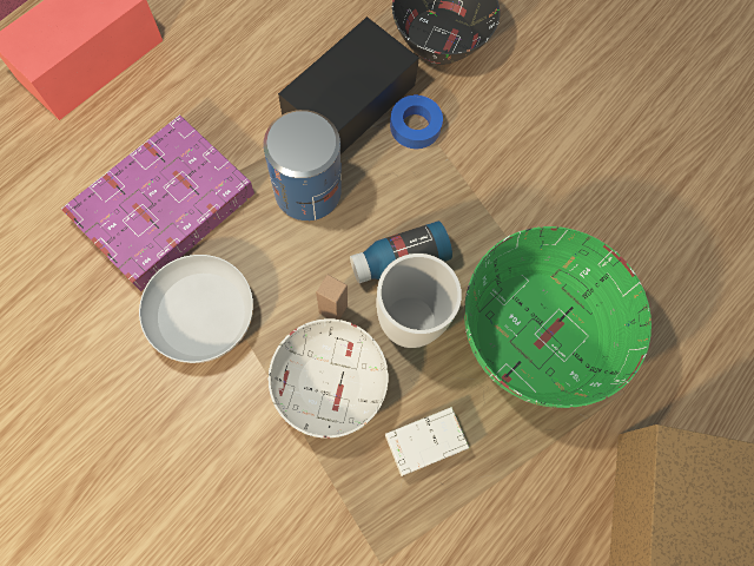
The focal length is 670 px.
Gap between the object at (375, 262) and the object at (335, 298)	2.3 cm
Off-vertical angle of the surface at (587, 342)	90°
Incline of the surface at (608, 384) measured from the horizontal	76°
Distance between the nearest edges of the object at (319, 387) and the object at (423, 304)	1.3 cm
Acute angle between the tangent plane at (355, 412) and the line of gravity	54°
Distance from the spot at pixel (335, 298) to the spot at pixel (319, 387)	10.1 cm
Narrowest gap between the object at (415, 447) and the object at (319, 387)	2.2 cm
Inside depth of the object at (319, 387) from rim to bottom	3.5 cm
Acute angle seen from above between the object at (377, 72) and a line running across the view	47°
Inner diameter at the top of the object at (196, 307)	11.0 cm
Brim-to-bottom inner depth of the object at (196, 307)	2.5 cm
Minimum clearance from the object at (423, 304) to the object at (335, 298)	3.0 cm
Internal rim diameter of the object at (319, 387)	11.1 cm
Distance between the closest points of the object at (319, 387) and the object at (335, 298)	0.6 cm
